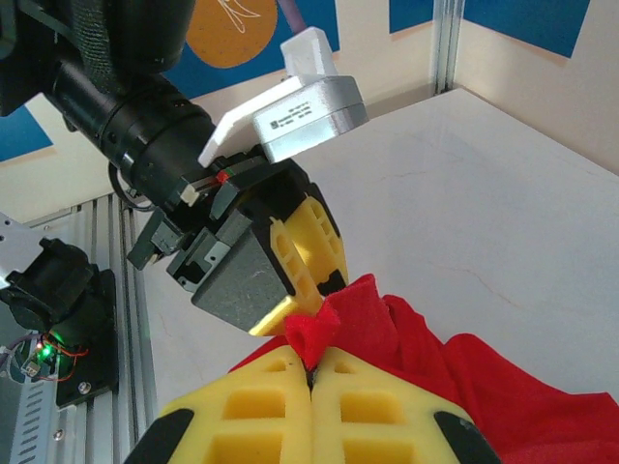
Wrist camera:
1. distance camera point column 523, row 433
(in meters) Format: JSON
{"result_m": 0.321}
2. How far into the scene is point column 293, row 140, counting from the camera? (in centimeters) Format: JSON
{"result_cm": 16.6}
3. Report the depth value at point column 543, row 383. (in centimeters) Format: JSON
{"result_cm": 36.9}
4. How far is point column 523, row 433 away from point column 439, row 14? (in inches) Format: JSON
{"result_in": 29.1}
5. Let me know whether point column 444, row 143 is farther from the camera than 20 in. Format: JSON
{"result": true}
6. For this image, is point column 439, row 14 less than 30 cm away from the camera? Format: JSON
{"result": false}
